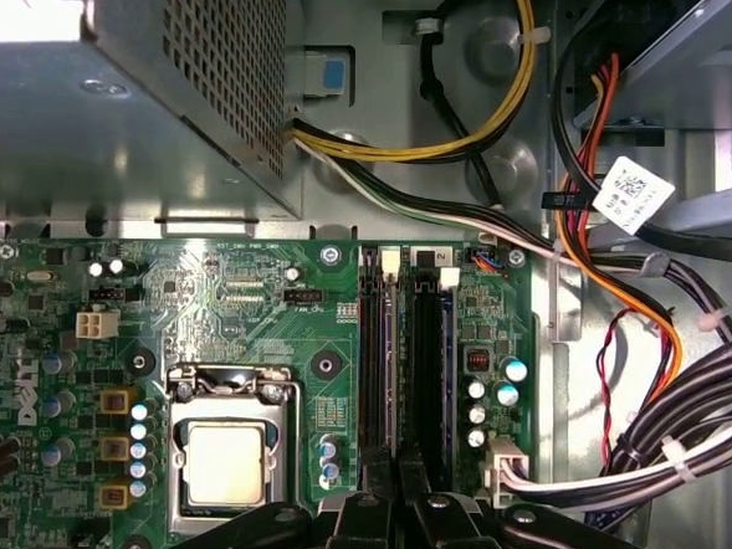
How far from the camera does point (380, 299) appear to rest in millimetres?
188

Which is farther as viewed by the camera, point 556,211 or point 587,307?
point 587,307

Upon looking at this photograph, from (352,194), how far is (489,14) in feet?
0.312

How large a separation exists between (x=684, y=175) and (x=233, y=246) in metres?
0.185

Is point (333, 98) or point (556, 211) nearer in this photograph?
point (556, 211)

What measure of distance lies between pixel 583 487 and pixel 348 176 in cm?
12.8

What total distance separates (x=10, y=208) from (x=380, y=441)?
161 millimetres

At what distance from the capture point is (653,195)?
0.109 m

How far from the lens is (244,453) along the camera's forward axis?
18.8 cm

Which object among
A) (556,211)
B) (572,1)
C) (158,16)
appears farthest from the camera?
(572,1)

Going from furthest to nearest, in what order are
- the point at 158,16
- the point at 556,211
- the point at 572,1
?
the point at 572,1, the point at 556,211, the point at 158,16

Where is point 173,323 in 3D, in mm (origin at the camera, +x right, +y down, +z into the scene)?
(-77, 20, 196)

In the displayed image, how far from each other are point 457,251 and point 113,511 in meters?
0.171

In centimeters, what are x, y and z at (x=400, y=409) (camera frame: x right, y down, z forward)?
(1.3, 5.1, 18.5)

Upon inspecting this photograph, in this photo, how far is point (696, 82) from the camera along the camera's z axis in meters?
0.154

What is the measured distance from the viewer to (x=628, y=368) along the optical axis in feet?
0.677

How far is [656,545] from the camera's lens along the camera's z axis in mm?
201

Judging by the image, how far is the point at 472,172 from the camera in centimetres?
20.1

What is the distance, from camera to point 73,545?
7.56 inches

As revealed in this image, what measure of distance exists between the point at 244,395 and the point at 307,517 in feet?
0.320

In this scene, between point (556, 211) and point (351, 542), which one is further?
point (556, 211)

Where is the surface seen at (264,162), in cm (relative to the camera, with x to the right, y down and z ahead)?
(-2.9, -3.2, 14.0)

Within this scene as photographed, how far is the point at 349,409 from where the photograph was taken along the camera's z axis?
0.192 m
